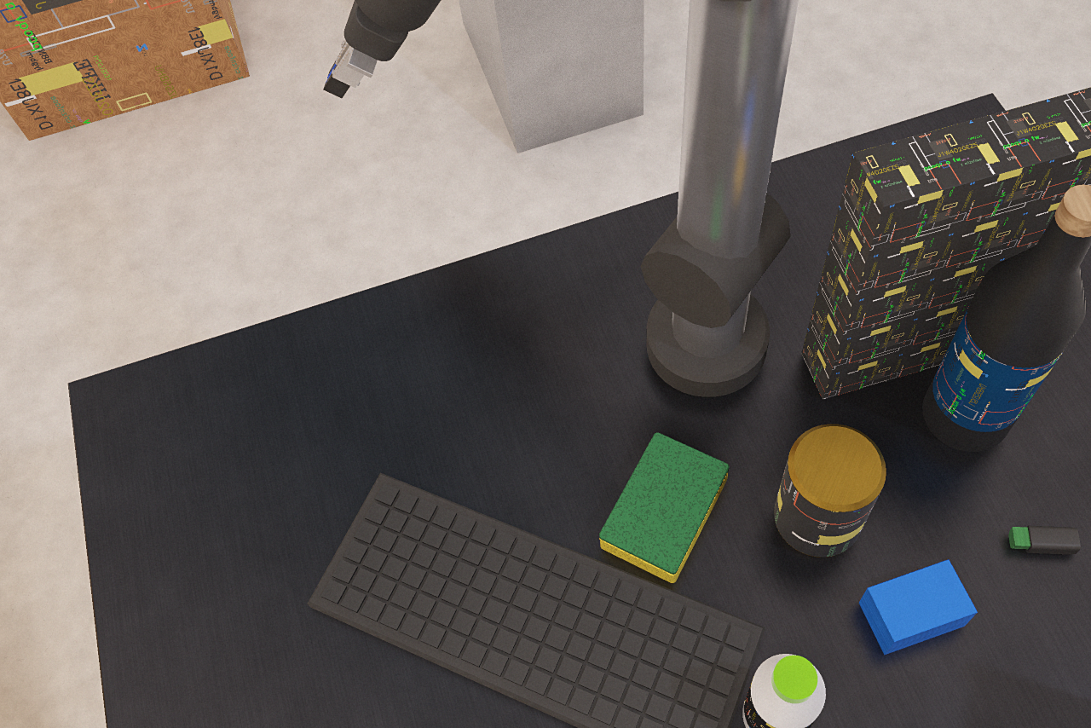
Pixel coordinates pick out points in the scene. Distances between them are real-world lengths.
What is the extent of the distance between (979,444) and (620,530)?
32.1 centimetres

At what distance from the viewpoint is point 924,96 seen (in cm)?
224.4

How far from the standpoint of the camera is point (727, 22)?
2.059ft

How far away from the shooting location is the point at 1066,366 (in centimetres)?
97.2

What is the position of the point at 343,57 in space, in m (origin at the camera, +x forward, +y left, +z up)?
(0.983, 0.185, 0.281)

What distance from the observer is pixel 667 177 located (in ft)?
7.19

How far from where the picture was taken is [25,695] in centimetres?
176.4

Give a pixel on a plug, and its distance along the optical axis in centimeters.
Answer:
(1045, 540), 87.7 centimeters

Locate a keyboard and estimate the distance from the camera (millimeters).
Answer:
(534,616), 882 millimeters

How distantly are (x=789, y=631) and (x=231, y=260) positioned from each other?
160.4cm

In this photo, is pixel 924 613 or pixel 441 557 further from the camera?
pixel 441 557

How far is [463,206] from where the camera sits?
2.20 m

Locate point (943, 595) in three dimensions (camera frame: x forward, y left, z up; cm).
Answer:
(83.8, -31.1, -18.1)

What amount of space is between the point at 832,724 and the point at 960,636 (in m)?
0.13

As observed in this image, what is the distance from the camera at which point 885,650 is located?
85.3cm

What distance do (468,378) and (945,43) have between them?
1.75 metres

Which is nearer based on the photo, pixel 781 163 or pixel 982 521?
pixel 982 521

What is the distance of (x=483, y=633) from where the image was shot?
2.871ft

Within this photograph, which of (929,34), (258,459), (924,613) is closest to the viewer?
(924,613)
